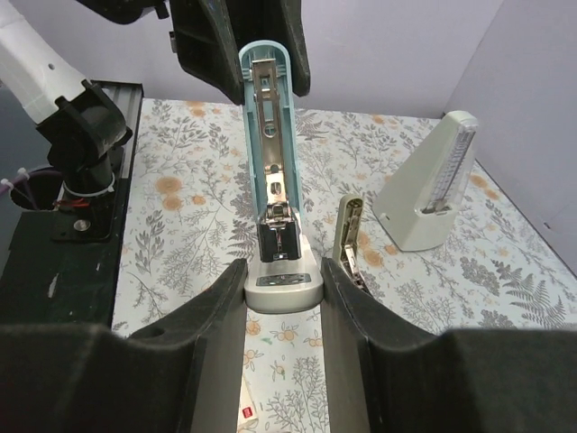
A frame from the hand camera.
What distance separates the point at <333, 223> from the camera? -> About 56.1 cm.
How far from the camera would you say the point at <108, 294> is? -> About 41.3 cm.
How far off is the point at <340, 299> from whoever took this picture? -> About 9.6 cm.
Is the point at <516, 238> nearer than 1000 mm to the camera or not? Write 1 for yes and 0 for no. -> 1
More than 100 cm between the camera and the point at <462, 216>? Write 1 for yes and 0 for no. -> 0
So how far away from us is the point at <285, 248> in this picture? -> About 13.2 cm.
